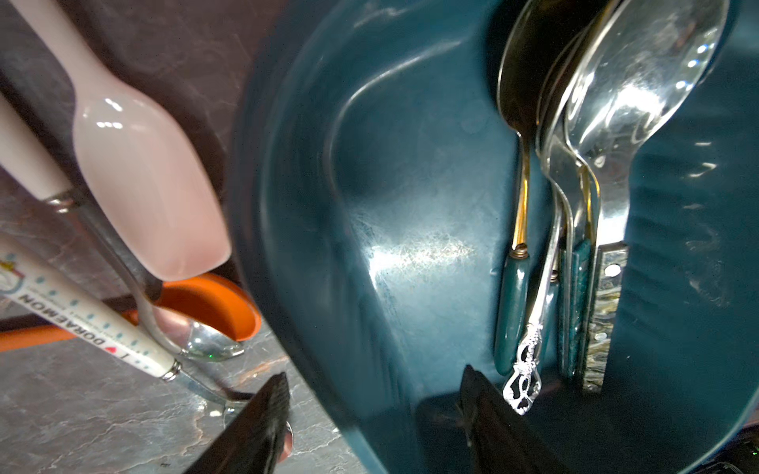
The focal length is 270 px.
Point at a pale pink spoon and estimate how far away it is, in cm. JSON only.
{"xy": [143, 164], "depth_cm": 8.9}
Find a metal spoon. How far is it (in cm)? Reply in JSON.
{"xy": [210, 348], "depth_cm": 12.5}
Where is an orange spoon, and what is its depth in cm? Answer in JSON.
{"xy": [214, 303], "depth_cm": 11.4}
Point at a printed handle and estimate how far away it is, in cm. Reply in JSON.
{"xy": [82, 324], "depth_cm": 9.9}
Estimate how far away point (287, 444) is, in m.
0.162
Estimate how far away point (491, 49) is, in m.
0.099
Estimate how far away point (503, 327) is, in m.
0.152
